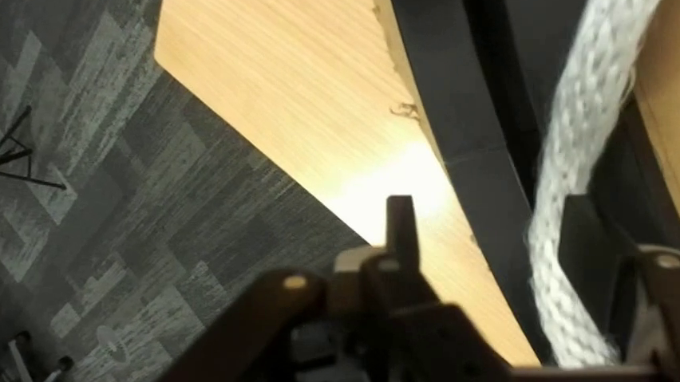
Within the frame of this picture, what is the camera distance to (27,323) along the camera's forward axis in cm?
349.0

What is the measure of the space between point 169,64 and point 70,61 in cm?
199.0

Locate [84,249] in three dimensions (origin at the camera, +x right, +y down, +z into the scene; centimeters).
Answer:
(-111.6, 26.0, 268.6)

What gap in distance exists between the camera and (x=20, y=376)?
3724mm

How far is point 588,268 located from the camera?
0.481ft

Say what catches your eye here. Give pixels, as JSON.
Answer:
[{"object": "thick greyish-white braided rope", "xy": [575, 132]}]

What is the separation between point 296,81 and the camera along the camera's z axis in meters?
0.331

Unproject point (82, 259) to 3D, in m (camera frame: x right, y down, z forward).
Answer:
(-1.147, 0.312, 2.741)

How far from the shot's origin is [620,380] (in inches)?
3.48

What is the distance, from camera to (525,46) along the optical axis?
0.171m

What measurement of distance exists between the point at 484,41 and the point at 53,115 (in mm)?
2498

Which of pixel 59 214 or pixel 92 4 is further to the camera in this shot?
pixel 59 214

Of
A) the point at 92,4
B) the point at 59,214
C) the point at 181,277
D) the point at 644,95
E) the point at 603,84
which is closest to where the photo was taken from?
the point at 603,84

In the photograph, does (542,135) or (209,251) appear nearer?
(542,135)

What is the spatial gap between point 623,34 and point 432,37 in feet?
0.201

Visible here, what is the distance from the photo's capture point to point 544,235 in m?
0.166

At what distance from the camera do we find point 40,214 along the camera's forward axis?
9.225 feet

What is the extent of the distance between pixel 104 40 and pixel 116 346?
1555 millimetres
